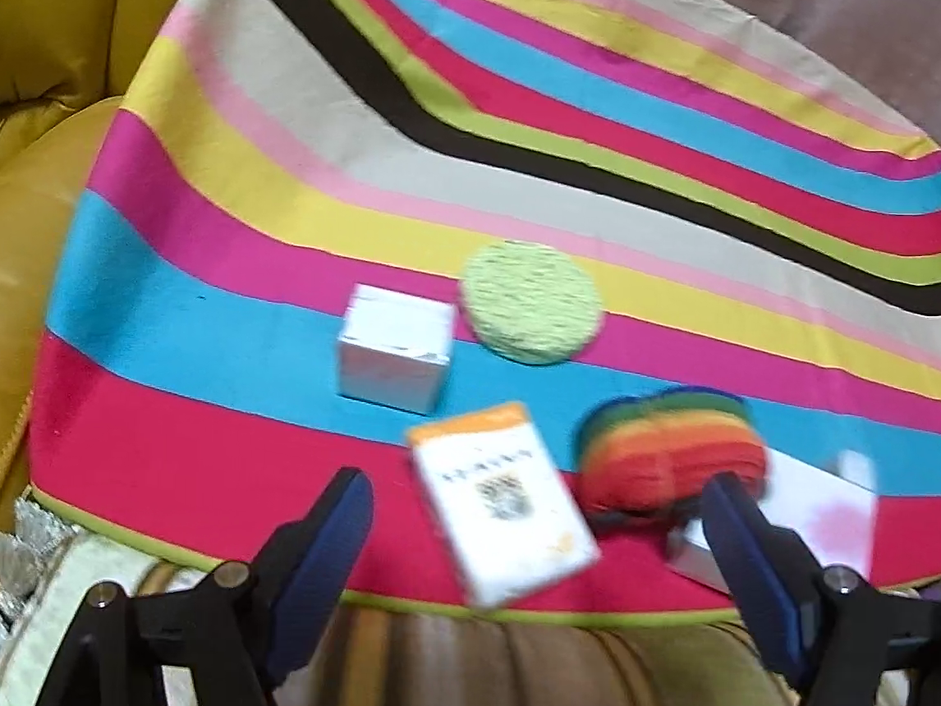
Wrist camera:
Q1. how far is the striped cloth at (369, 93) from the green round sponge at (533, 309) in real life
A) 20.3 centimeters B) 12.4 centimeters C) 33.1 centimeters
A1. A

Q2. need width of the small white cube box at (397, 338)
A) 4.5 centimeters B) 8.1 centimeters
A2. A

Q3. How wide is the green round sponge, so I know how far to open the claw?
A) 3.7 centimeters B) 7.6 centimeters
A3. B

